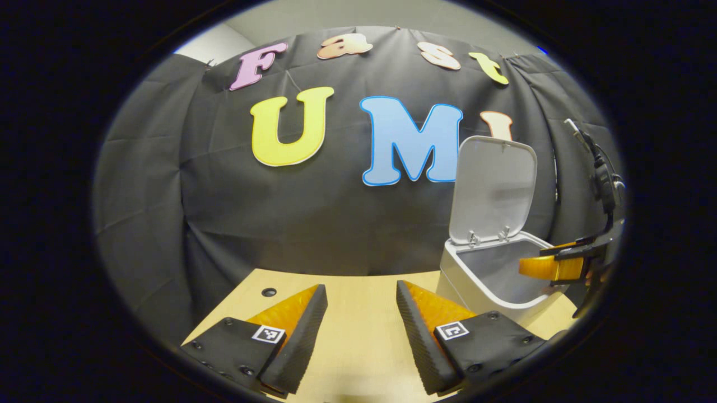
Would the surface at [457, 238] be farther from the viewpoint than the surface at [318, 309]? yep
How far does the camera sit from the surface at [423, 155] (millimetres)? 540
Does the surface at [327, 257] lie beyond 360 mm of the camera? yep
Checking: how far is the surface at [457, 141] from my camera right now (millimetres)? 522
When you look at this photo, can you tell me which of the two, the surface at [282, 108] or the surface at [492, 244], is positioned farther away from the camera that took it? surface at [282, 108]
